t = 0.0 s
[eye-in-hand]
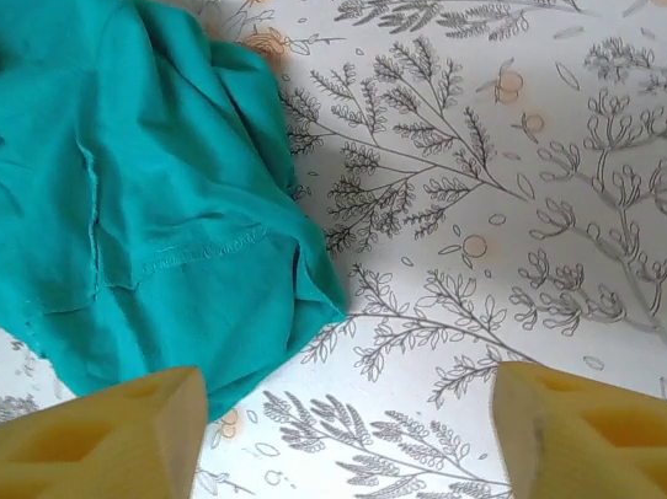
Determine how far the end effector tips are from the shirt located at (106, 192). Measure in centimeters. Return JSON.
{"value_cm": 14.7}
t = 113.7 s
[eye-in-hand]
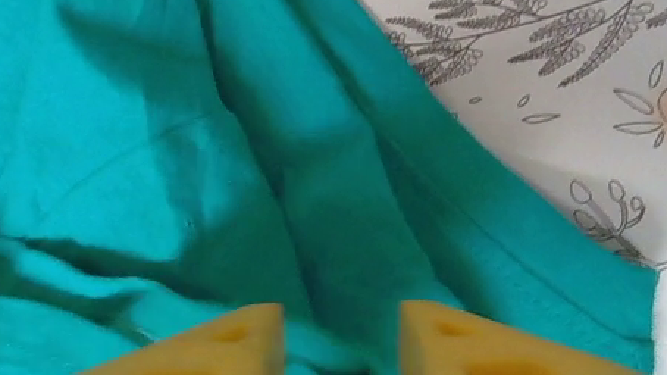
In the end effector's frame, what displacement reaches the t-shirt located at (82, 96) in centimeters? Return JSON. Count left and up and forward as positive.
{"left_cm": 6.3, "up_cm": 1.5, "forward_cm": 6.1}
